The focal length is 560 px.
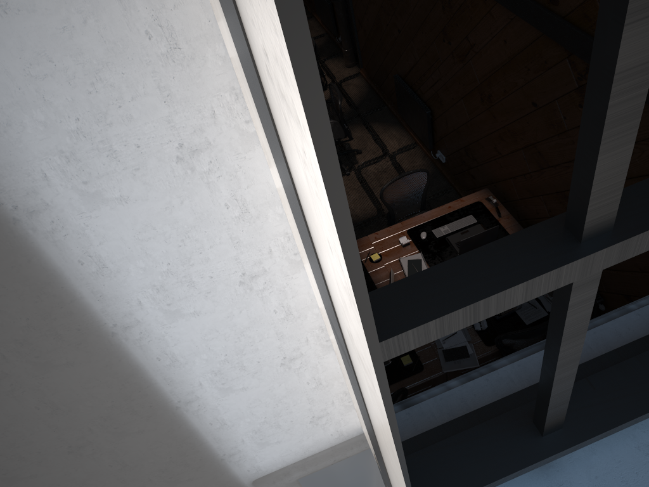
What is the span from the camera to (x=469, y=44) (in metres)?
5.30

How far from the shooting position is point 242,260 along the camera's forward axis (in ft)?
3.93

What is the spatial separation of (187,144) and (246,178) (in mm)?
133

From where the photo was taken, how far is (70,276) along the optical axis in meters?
1.08

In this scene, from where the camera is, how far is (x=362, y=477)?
218 cm

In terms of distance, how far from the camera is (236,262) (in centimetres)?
120

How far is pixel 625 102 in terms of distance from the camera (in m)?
0.75

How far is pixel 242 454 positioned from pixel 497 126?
449cm

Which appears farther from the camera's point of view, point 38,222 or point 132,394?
point 132,394

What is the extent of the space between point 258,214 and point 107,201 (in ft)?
0.93

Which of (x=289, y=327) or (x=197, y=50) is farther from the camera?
(x=289, y=327)

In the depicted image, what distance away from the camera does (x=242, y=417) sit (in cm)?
161

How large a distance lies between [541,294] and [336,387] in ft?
2.81

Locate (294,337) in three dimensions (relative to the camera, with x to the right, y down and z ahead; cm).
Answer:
(-8, 24, 144)

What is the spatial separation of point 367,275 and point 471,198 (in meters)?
1.42

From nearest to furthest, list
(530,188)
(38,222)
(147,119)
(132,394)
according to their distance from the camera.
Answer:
1. (147,119)
2. (38,222)
3. (132,394)
4. (530,188)

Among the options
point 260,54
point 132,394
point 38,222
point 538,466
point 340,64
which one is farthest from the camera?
point 340,64

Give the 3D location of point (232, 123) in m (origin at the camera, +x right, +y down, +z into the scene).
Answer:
(-0.16, -0.21, 0.97)

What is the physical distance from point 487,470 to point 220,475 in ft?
2.74

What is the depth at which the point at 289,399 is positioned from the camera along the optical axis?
1.63 m

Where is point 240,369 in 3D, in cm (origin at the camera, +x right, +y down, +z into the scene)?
(-22, 33, 145)

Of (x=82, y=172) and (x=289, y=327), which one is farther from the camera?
(x=289, y=327)

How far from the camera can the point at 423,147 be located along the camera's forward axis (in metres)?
7.60
